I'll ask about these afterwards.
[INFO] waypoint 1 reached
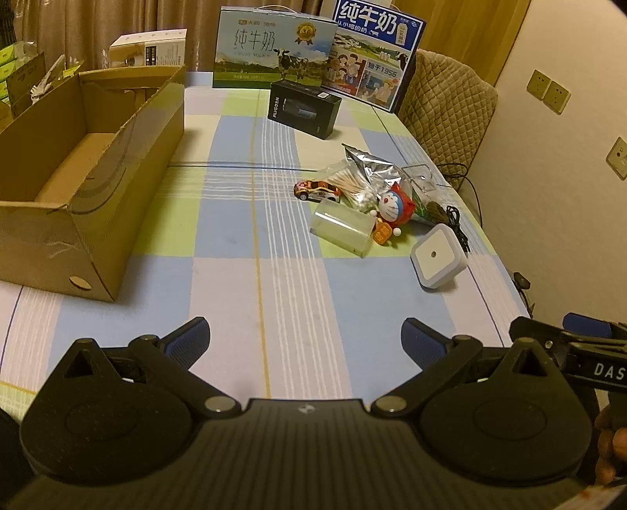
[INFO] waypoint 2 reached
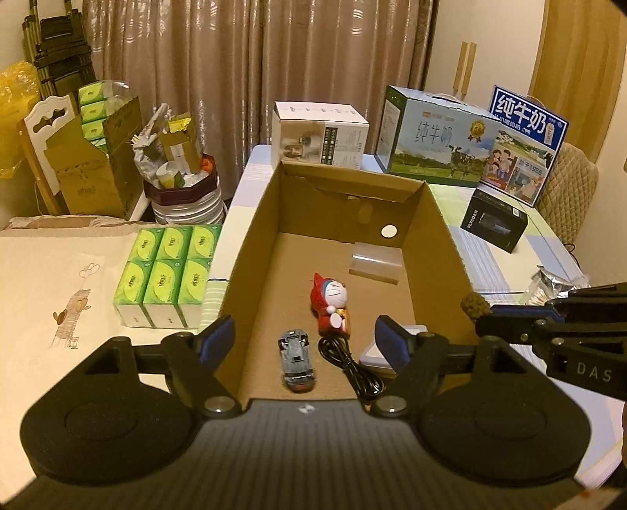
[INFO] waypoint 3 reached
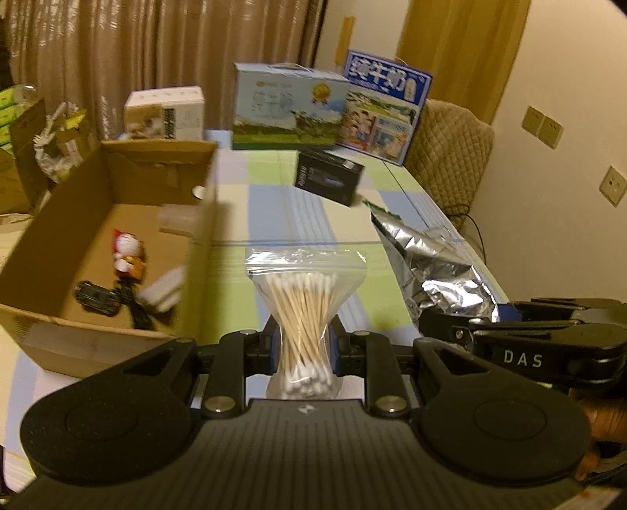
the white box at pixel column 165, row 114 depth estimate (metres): 0.528
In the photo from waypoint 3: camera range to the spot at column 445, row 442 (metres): 0.043
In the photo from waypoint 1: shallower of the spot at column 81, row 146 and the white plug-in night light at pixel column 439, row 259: white plug-in night light at pixel column 439, row 259
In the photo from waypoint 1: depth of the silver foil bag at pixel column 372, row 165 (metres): 0.428
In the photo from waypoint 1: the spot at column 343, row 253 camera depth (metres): 0.347
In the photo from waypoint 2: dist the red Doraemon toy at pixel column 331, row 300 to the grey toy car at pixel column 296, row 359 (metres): 0.080
